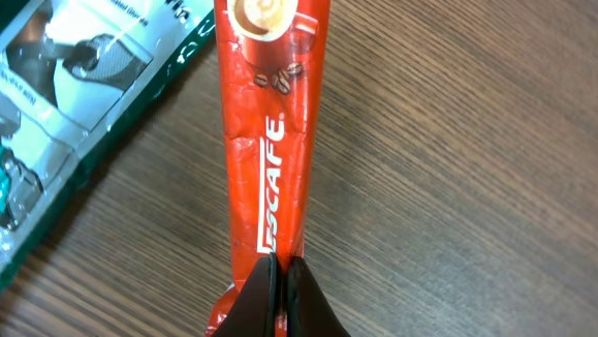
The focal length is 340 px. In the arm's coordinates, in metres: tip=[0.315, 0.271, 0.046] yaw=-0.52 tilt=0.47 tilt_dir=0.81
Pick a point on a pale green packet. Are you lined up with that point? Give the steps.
Pale green packet: pixel (74, 48)
Spot straight below the gripper: (267, 231)
Offset right in the image ≈ -0.076 m
Offset up in the image ≈ 0.075 m
Image right, in the arm's axes = (cos(yaw), sin(yaw)) = (cos(-0.52), sin(-0.52)) = (0.868, -0.497)
Image up, in the arm's axes = (-sin(yaw), cos(yaw)) = (0.497, 0.868)
Move = offset right × image right + offset up × image up = -0.076 × (0.868, -0.497) + 0.075 × (0.497, 0.868) = (-0.029, 0.103) m
New position = tip + move = (0.315, 0.271) + (-0.029, 0.103) = (0.286, 0.374) m
Distance to move = √((-0.029)² + 0.103²) = 0.107 m
Lined up (within 0.02 m)? 0.107 ≥ 0.02, so no
